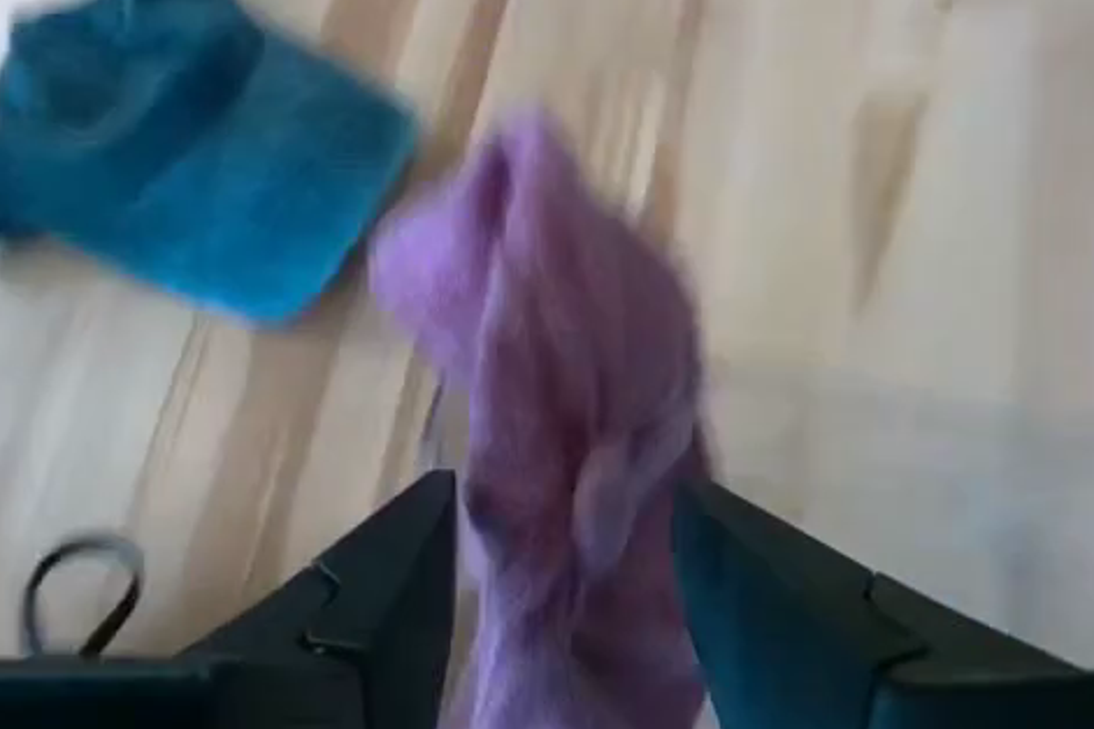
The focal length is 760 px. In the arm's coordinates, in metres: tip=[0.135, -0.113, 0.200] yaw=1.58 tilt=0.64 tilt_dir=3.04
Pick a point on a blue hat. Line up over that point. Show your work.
Blue hat: pixel (189, 145)
Going straight down, the gripper lands at: (558, 530)
Offset right in the image: about -0.128 m
Offset up in the image: about 0.167 m
Image right, in the arm's axes = (cos(yaw), sin(yaw)) = (cos(1.58), sin(1.58)) = (-0.009, 1.000)
Image up, in the arm's axes = (-sin(yaw), cos(yaw)) = (-1.000, -0.009)
Move = offset right * image right + offset up * image up = -0.128 * (-0.009, 1.000) + 0.167 * (-1.000, -0.009) = (-0.166, -0.130) m
Goal = tip + move = (0.135, -0.113) + (-0.166, -0.130) = (-0.031, -0.243) m
Length of the move = sqrt((-0.166)^2 + (-0.130)^2) = 0.211 m
Lined up before the move (within 0.02 m)? 0.211 >= 0.02, so no
